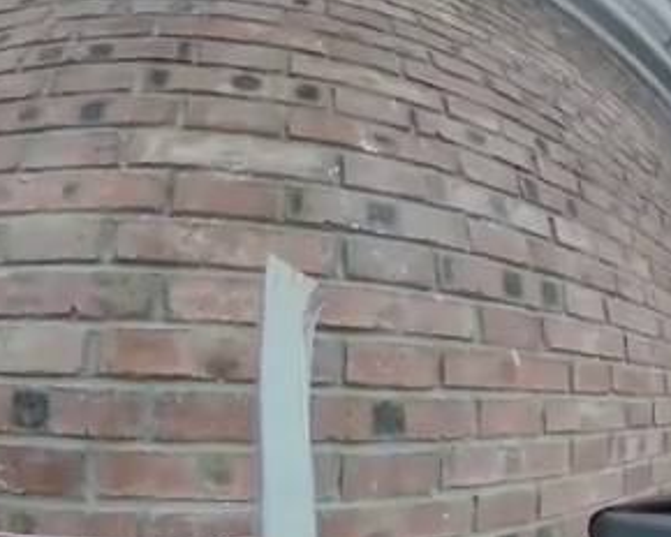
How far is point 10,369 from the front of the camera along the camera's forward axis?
23.7 cm

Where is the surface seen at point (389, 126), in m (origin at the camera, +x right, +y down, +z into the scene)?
(0.075, -0.197, 0.500)

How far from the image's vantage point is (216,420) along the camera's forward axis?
285 millimetres

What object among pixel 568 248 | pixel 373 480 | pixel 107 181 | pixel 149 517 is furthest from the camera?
pixel 568 248

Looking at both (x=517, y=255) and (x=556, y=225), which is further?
(x=556, y=225)

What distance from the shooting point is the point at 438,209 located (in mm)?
471

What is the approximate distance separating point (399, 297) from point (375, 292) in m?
0.029

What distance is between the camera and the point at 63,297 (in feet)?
0.920

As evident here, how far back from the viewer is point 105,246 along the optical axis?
0.313 m

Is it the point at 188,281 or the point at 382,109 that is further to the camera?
the point at 382,109

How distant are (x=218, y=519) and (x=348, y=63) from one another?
61.4 centimetres

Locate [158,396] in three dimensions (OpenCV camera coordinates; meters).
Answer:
(-0.161, 0.110, 0.276)

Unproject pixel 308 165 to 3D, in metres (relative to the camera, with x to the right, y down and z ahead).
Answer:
(-0.029, -0.122, 0.426)

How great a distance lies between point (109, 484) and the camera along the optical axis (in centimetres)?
22.9

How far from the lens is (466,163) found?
0.527 metres

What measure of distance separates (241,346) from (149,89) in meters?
0.343

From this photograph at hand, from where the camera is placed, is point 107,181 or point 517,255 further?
point 517,255

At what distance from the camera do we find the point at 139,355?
11.20 inches

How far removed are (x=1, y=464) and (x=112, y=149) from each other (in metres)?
0.351

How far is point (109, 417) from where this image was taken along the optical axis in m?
0.253

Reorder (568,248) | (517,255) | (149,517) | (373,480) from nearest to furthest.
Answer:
(149,517), (373,480), (517,255), (568,248)

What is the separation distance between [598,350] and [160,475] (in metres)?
0.644

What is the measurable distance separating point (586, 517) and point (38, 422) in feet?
2.404
